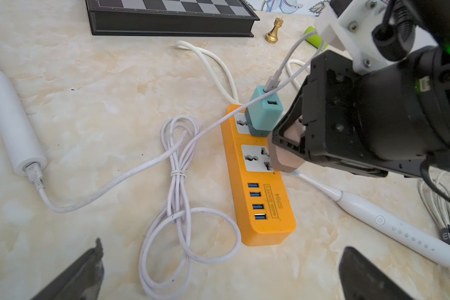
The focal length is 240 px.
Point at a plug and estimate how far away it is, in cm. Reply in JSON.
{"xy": [263, 113], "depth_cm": 26.5}
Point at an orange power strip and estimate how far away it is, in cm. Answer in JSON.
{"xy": [265, 218], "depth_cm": 22.9}
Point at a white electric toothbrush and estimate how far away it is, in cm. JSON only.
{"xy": [23, 147], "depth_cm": 22.3}
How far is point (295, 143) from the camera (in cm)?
20.5
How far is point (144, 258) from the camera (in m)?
0.20
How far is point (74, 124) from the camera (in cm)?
27.2
